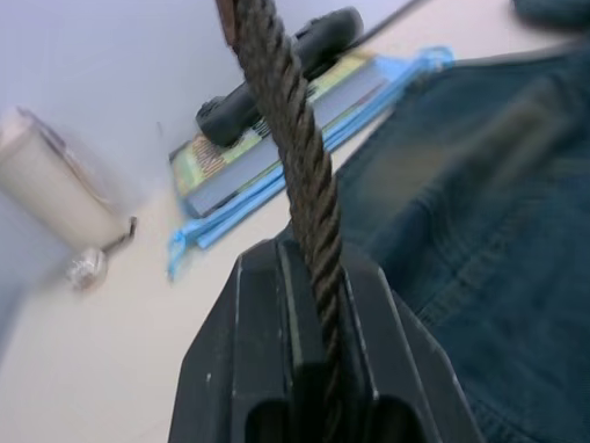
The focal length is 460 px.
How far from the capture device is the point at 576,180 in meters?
0.244

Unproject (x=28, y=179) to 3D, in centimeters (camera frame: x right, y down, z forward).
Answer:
(-29.0, -4.6, 48.4)

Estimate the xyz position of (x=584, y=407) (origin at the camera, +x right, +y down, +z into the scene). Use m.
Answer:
(0.106, 0.068, 0.164)

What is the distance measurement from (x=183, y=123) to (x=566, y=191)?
1.482 feet

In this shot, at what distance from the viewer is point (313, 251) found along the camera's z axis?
70 millimetres

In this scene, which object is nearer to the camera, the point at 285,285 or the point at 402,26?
the point at 285,285

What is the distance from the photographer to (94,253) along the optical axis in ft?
1.743

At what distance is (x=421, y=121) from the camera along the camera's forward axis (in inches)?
14.84

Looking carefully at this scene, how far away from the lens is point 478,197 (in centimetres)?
26.3

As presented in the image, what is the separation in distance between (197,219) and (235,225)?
52 mm

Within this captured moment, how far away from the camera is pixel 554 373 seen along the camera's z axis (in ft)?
0.585

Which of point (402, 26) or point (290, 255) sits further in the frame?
point (402, 26)

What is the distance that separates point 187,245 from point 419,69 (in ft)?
0.920

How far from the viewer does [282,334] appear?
0.061m

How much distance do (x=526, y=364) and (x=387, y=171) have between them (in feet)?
0.633

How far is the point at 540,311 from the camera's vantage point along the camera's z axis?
0.201 meters

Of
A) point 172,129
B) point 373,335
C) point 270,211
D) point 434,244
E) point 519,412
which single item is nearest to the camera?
point 373,335

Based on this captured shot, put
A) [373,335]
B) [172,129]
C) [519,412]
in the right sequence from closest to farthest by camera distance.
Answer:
[373,335]
[519,412]
[172,129]

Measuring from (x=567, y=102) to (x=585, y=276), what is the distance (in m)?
0.133

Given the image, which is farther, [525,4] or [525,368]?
[525,4]

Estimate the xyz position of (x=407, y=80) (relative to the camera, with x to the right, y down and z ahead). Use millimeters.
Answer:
(107, -135, 437)

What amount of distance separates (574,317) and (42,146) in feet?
1.676

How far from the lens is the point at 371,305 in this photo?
65mm
